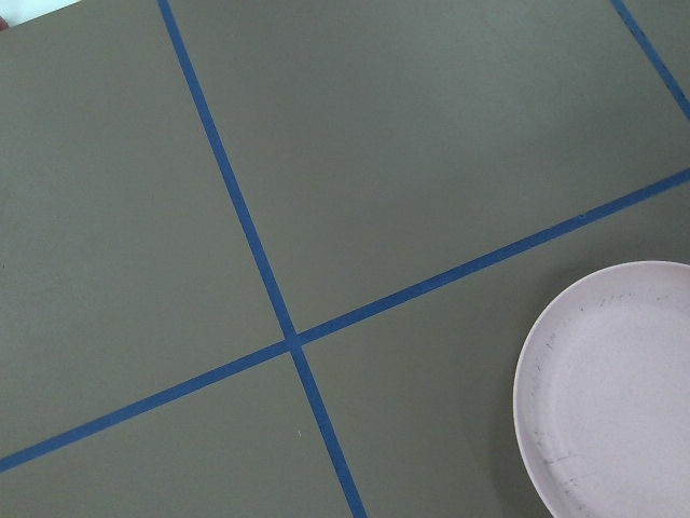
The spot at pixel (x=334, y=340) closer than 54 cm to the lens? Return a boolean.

true

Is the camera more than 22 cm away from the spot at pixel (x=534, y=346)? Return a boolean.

true

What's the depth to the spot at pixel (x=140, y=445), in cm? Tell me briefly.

39.8 cm.

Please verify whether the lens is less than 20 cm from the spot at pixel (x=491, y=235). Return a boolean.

false

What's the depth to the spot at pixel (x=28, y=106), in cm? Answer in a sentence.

I'd say 47.8 cm.

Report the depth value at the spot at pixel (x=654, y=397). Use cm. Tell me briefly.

Estimated at 39.0 cm.

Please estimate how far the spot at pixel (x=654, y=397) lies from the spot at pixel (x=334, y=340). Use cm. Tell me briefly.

Straight line: 25.5 cm.

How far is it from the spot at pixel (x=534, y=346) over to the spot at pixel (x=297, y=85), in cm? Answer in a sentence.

It comes to 31.2 cm.

